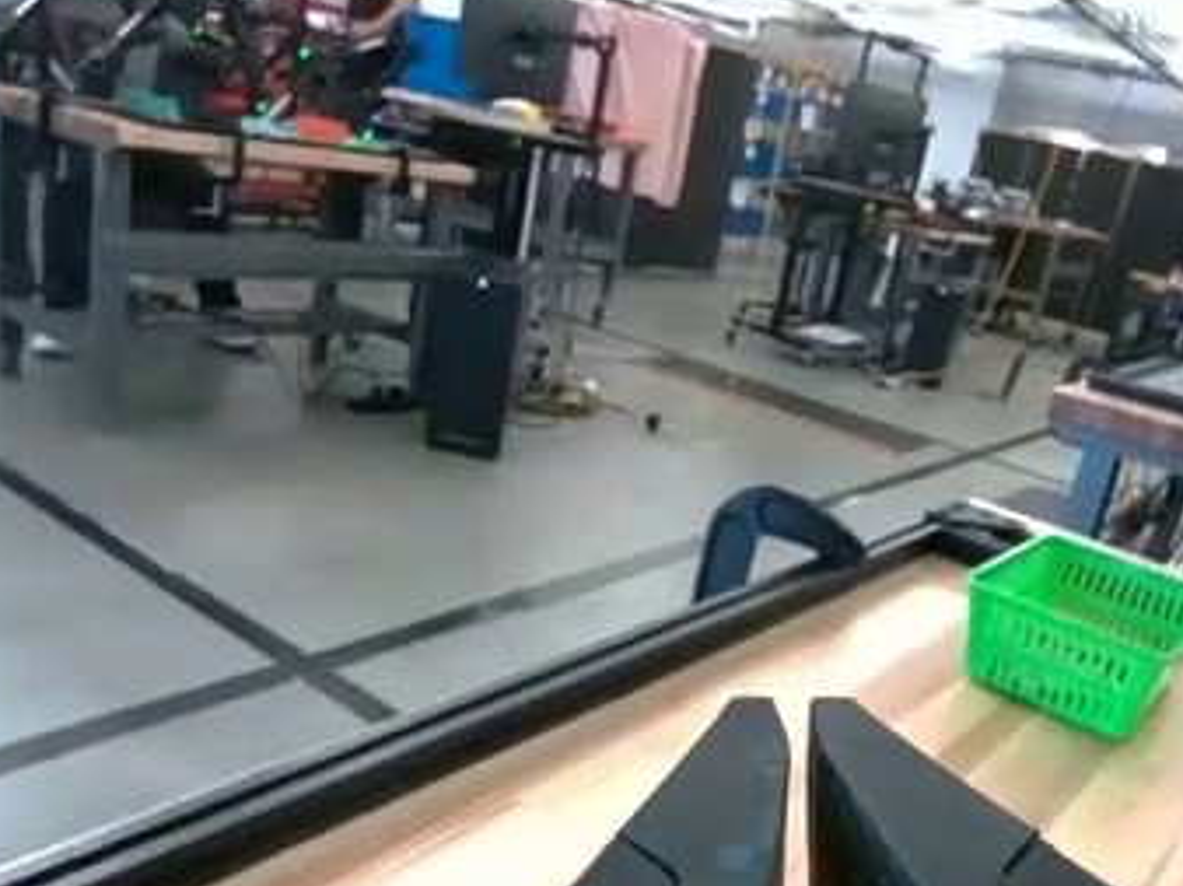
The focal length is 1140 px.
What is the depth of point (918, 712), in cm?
57.0
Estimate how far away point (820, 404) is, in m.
5.145
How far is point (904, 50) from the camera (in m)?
5.054
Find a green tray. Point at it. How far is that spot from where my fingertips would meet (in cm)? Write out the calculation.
Where the fingertips would meet: at (802, 757), depth ≈ 11.0 cm
Green tray: at (1051, 649), depth ≈ 59.3 cm
Forward = object depth − fingertip depth = 59.3 − 11.0 = 48.3 cm
Right of the fingertips ≈ 17.6 cm
Down from the fingertips ≈ 2.8 cm
Straight-line distance = √(forward² + right² + down²) = √(48.3² + 17.6² + 2.8²) = 51.5 cm
